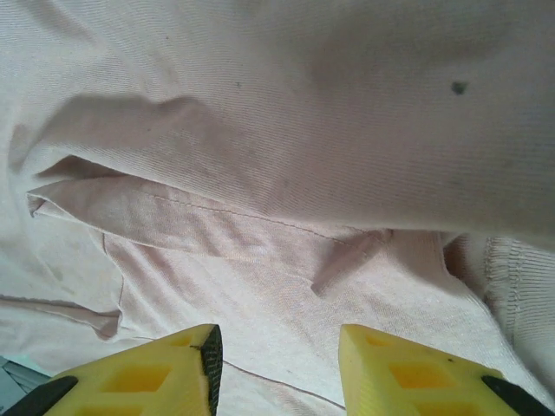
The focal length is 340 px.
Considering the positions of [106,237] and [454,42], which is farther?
[106,237]

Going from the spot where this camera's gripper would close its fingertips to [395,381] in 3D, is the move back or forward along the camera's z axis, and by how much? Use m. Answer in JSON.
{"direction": "back", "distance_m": 0.030}

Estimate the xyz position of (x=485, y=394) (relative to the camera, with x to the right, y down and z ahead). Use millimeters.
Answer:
(35, 31, 58)

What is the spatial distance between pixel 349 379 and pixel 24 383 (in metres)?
0.701

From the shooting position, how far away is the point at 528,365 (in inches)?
4.70

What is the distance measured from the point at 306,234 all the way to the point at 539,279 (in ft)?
0.245

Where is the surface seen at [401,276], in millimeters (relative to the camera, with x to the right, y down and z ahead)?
(45, 24, 123)

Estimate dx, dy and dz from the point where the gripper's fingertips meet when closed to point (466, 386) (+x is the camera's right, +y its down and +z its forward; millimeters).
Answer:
(33, -4, -33)

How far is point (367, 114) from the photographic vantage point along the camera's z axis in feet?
0.321

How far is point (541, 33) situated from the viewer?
7.3cm

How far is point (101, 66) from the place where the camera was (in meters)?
0.130

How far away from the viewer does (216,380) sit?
91 mm

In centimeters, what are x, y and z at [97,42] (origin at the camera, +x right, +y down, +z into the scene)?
(-6.6, -6.2, 12.3)

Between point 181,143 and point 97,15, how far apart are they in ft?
0.169

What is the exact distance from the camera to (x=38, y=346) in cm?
39.9

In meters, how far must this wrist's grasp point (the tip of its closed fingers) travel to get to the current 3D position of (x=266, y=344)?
0.098

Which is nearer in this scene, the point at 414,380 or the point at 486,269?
the point at 414,380

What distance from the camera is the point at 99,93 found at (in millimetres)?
138

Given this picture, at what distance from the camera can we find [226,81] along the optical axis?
0.111 m

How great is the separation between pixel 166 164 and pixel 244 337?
0.357 feet

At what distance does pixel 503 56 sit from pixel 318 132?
0.050 metres

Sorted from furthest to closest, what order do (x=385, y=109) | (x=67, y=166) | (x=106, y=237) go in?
(x=106, y=237) → (x=67, y=166) → (x=385, y=109)

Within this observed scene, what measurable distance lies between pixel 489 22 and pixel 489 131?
0.025 metres

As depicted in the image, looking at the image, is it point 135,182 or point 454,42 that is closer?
point 454,42

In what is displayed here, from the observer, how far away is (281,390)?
204 mm

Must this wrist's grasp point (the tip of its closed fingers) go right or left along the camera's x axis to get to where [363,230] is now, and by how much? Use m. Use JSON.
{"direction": "right", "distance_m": 0.029}

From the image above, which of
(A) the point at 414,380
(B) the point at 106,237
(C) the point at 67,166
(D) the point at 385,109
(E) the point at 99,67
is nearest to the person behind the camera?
(A) the point at 414,380
